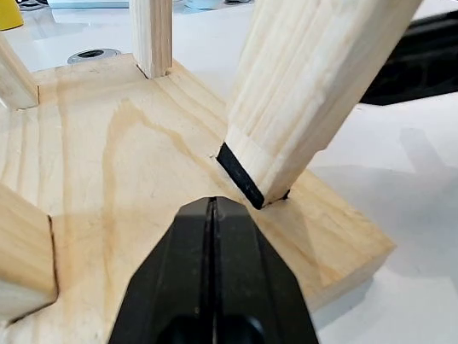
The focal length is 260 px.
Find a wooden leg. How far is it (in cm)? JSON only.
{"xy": [330, 21], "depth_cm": 6.1}
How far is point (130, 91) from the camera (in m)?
0.174
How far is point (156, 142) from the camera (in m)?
0.134
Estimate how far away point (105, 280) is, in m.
0.084
